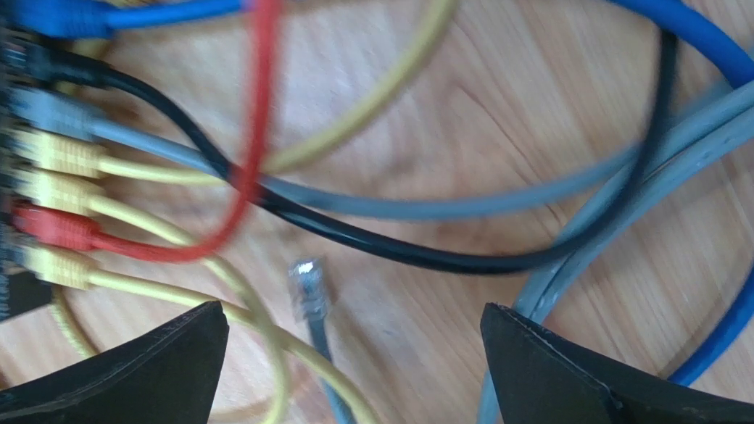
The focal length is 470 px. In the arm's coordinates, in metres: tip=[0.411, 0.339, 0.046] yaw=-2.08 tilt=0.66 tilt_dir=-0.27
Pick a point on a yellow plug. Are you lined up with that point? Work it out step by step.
Yellow plug: pixel (64, 193)
Where the gripper would land if it went straight down: (371, 289)
Gap right in the image ≈ -0.108 m
Gap up in the image ≈ 0.037 m
Image right, in the arm's axes = (cos(yaw), sin(yaw)) = (cos(-2.08), sin(-2.08)) = (-0.487, -0.873)
Image up, in the arm's axes = (-sin(yaw), cos(yaw)) = (0.873, -0.487)
Move = gap right · image right + gap up · image up = -0.108 · (-0.487, -0.873) + 0.037 · (0.873, -0.487) = (0.085, 0.076) m
Target = tip + move = (0.411, 0.339) + (0.085, 0.076) = (0.496, 0.415) m
Distance to move = √(0.085² + 0.076²) = 0.114 m
Lined up (within 0.02 m)? 0.114 ≥ 0.02, so no
